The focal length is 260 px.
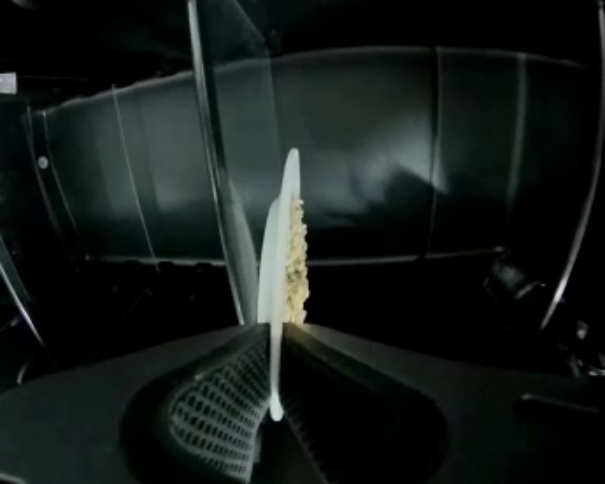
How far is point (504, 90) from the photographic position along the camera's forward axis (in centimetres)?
26.1

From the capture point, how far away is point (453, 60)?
25.0cm

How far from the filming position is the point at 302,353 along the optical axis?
0.309 feet

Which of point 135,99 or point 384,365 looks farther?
point 135,99

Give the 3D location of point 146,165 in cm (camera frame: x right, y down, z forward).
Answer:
(-22.7, -10.6, 33.3)

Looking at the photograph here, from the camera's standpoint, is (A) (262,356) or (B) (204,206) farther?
(B) (204,206)

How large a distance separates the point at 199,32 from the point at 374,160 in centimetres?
27.1

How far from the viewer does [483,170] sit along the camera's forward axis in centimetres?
31.3

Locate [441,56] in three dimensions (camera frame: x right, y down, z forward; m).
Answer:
(0.170, -0.210, 0.250)

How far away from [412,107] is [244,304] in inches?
11.37

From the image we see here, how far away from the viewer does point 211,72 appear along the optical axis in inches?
4.06

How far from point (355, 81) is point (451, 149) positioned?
5.89 inches

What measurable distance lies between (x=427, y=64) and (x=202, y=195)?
13.37 inches

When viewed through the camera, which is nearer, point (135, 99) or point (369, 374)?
point (369, 374)

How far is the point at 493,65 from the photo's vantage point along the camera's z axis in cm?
24.8

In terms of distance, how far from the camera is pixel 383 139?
0.990ft

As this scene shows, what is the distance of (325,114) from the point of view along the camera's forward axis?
0.290m
